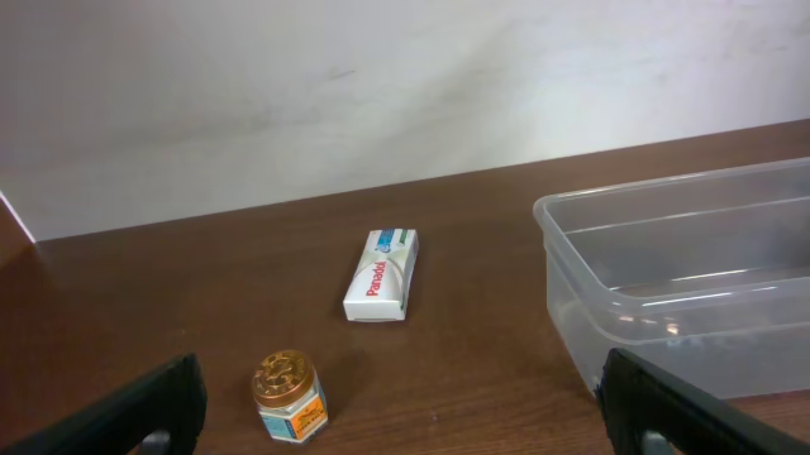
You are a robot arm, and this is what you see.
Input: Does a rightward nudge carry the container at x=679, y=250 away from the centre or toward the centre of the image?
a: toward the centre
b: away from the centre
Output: b
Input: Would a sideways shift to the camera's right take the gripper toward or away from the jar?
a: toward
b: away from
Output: b
